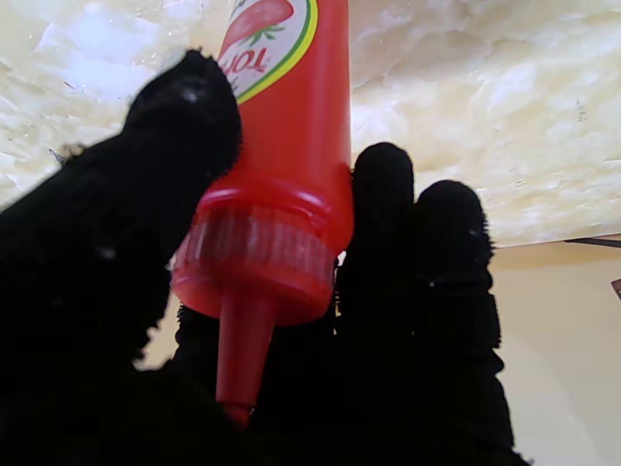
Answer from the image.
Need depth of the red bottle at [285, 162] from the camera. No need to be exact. 93 millimeters
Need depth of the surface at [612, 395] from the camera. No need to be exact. 270 millimeters
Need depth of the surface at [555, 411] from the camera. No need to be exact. 280 millimeters
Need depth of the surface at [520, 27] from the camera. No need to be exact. 165 millimeters
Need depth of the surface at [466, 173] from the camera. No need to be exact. 254 millimeters
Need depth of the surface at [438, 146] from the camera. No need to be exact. 230 millimeters
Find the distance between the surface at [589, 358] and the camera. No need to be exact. 287 millimeters
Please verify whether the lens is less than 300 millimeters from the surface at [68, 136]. Yes
